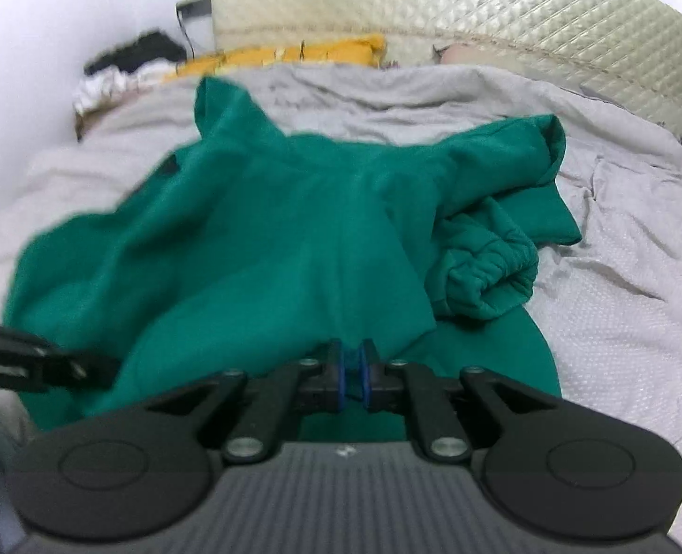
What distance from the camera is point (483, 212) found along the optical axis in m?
0.276

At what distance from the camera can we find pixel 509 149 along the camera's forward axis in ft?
0.940

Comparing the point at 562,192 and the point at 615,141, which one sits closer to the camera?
the point at 562,192

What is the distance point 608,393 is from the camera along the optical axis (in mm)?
200

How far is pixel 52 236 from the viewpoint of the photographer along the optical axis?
280mm

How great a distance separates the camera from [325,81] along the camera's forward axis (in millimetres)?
682

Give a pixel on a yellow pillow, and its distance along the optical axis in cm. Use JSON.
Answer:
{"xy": [295, 55], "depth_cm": 81.7}

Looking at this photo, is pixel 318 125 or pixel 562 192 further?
pixel 318 125

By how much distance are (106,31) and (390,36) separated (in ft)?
3.726

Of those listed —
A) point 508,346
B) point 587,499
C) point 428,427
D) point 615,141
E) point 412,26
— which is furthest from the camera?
point 412,26

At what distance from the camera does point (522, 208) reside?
297 millimetres

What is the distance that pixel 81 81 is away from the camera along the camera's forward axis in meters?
0.823

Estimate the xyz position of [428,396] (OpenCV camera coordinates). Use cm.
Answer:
(2.0, 2.8, 7.5)

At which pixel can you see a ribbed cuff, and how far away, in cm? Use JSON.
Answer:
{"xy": [488, 264], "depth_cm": 22.3}

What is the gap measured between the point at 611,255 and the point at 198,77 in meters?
0.916

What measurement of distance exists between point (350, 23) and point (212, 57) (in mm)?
448

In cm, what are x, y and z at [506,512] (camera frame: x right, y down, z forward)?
(2.4, 3.5, 3.8)

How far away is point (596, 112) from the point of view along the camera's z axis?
0.558 metres

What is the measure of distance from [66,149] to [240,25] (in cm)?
72.5

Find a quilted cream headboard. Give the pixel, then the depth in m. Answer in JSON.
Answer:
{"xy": [482, 24], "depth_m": 0.762}
